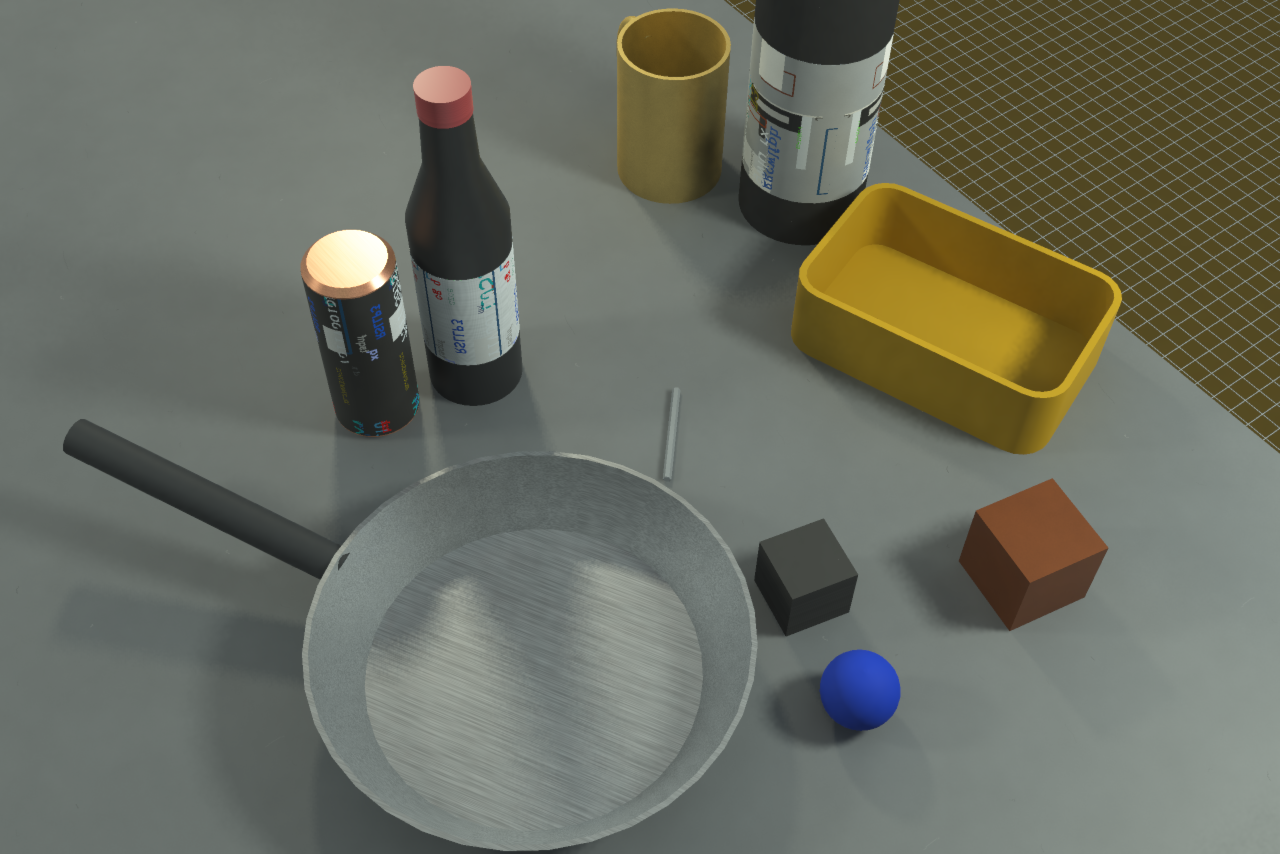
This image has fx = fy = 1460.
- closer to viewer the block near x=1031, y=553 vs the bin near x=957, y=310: block
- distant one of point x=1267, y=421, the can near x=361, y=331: point x=1267, y=421
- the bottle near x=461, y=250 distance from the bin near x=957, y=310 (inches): 13.8
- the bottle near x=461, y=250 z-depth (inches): 32.2
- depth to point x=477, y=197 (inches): 31.7
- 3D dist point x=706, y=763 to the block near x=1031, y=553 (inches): 8.6
